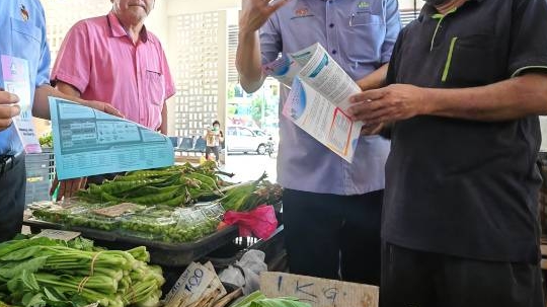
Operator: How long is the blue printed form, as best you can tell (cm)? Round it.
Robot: 28 cm
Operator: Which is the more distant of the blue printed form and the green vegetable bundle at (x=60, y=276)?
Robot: The blue printed form
